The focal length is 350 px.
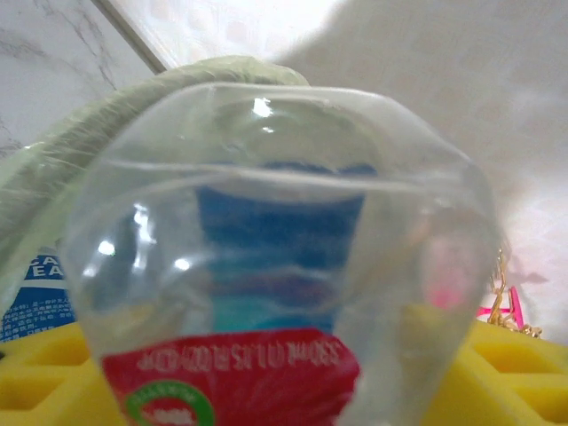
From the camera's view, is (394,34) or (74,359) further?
(394,34)

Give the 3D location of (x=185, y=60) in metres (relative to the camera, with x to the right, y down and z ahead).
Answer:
(-0.123, -0.190, 0.435)

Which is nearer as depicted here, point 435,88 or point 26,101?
point 26,101

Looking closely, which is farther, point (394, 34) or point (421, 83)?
point (421, 83)

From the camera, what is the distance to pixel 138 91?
0.092 meters

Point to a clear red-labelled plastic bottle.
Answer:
(275, 248)

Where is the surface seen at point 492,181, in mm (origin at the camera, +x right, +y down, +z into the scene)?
(259, -37, 426)

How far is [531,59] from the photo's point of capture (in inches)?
12.26

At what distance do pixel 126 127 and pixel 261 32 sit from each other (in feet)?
1.091

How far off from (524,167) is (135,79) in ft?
1.535

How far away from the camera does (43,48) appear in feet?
1.101

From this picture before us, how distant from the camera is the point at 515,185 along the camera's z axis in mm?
420

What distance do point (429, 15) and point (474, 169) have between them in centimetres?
19.0

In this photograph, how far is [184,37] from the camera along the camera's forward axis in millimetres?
410

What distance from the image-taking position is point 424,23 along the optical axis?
0.316 m

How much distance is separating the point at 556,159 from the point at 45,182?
0.467 m

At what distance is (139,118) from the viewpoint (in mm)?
92

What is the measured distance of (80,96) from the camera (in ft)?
1.172
